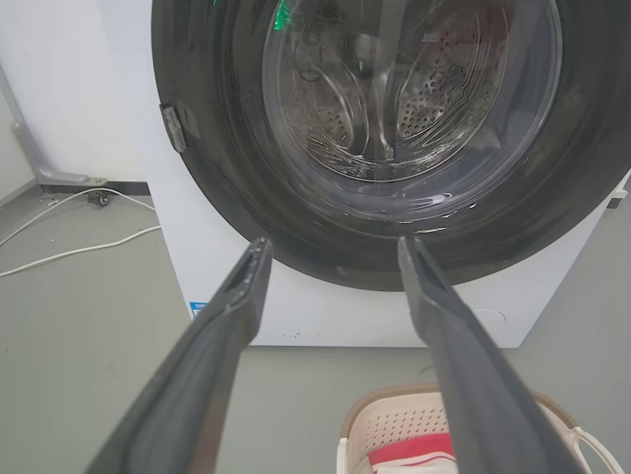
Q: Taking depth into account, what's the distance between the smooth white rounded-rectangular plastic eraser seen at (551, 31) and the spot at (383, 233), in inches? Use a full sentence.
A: This image doesn't seem to have a smooth white rounded-rectangular plastic eraser in it.
Q: Locate the basket with one point.
A: (397, 417)
